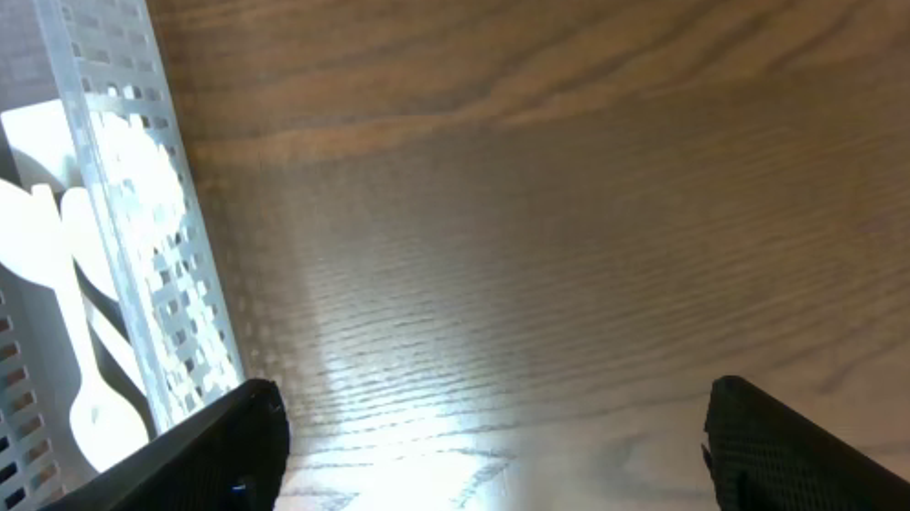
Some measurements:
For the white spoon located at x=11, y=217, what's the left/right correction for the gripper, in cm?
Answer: 23.2 to the left
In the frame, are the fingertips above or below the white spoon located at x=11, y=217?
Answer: below
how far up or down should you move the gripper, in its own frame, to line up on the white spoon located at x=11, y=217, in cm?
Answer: 5.2 down
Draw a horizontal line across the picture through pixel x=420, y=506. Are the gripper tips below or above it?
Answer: above
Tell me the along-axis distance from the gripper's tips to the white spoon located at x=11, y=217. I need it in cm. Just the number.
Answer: 18.5
